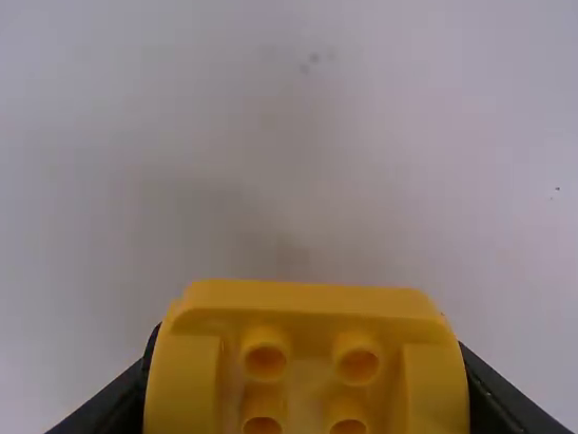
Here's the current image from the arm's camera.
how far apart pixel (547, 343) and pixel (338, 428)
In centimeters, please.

10 cm

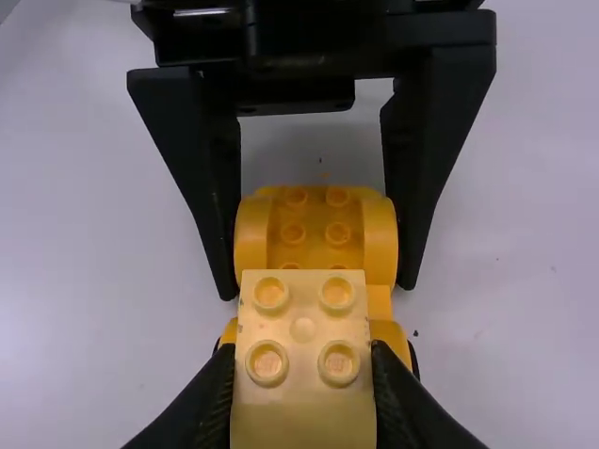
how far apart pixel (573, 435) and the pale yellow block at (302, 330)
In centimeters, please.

10 cm

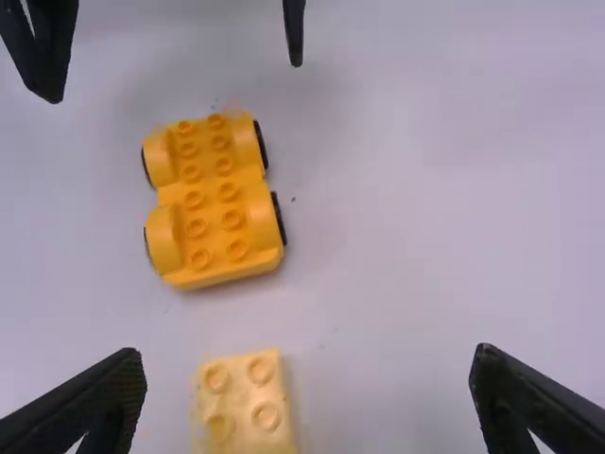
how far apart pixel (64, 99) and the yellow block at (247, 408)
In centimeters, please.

24 cm

